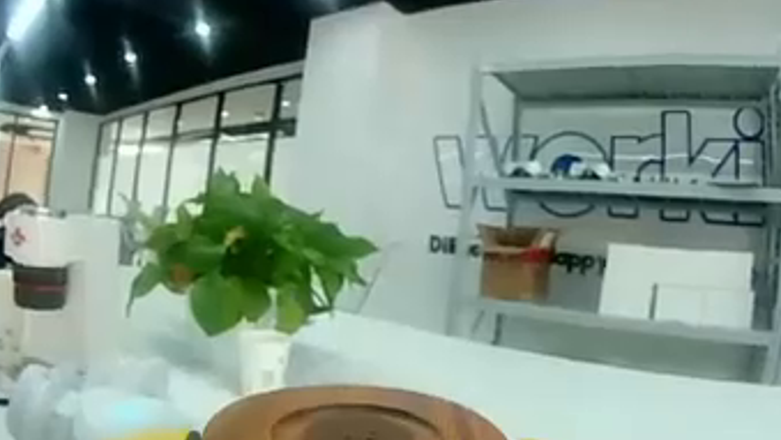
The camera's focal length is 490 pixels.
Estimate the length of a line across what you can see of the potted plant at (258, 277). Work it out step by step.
Real size ~ 26.1 cm
Edge pixels: (174, 214), (310, 317)
Size in pixels = sqrt((310 - 174)**2 + (317 - 214)**2) = 171 px
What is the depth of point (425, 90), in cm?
314.0
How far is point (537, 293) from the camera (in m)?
2.14
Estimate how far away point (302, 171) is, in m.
3.46
